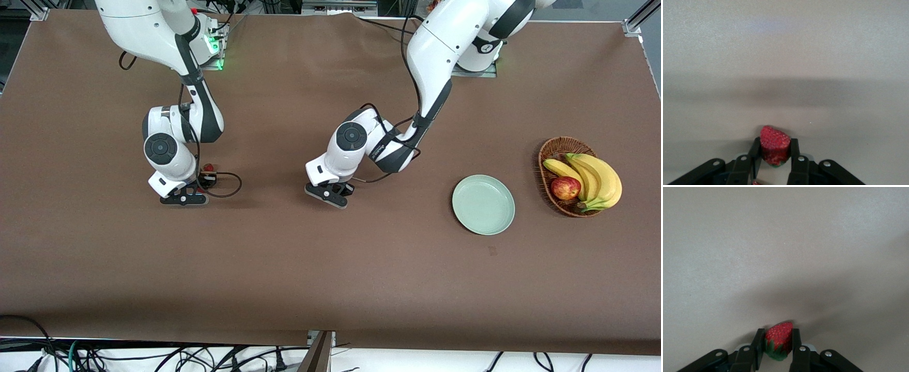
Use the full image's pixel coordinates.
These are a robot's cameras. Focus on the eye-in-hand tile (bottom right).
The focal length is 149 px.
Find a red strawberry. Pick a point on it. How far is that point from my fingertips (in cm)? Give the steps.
Where the fingertips would meet: pixel (778, 337), depth: about 16.4 cm
Red strawberry: pixel (778, 336), depth: about 14.3 cm
Forward = object depth - fingertip depth = 14.3 - 16.4 = -2.1 cm
Right of the fingertips: about 0.2 cm
Down from the fingertips: about -0.9 cm
Distance = sqrt(forward^2 + right^2 + down^2) = sqrt((-2.1)^2 + 0.2^2 + (-0.9)^2) = 2.3 cm
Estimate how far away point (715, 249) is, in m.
0.160
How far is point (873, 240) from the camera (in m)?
0.181
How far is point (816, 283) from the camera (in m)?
0.173
